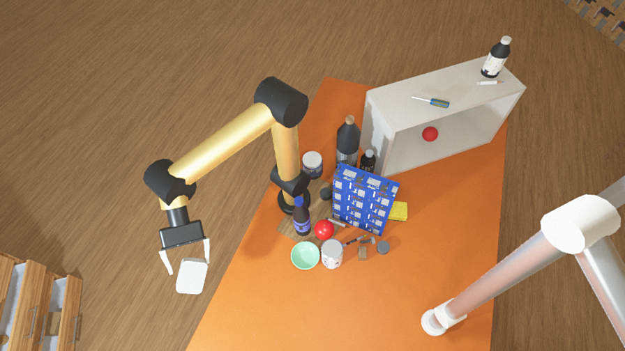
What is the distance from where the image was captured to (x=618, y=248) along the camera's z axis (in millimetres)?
1833

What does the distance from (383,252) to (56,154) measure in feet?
7.991

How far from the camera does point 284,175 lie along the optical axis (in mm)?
1105

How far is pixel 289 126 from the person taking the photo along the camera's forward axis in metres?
0.877

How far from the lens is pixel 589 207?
0.422 metres

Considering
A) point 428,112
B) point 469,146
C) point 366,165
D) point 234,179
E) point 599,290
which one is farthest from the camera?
point 234,179

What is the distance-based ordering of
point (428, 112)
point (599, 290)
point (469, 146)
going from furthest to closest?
point (469, 146) → point (428, 112) → point (599, 290)

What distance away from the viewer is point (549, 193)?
6.672 feet

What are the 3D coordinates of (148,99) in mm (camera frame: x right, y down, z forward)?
(-1301, -602, 2620)

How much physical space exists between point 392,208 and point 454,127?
0.531 metres

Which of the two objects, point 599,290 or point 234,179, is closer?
point 599,290

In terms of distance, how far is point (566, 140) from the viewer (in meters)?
2.246

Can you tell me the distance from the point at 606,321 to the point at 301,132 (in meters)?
1.776

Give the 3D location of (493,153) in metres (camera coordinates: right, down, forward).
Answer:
(0.779, -0.095, 1.418)

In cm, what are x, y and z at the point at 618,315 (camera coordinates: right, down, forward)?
(39.9, 18.3, 43.0)

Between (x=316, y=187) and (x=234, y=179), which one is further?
(x=234, y=179)

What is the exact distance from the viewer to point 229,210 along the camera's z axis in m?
2.056

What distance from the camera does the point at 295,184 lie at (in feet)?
3.659

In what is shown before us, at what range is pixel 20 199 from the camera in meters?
2.161

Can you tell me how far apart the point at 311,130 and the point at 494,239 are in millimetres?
869

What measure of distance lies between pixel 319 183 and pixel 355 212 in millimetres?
260

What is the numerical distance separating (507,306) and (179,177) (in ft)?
5.618

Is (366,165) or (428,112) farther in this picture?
(366,165)
